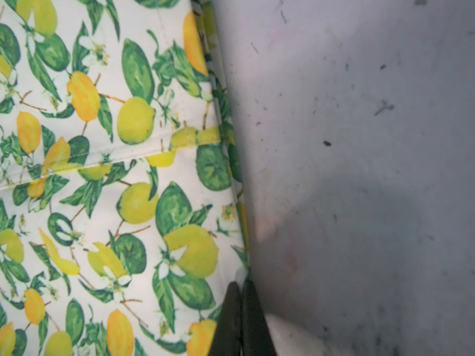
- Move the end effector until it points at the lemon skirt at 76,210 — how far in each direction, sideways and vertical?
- left: 9.0 cm / up: 0.7 cm
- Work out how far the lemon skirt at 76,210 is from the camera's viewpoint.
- about 12.8 cm
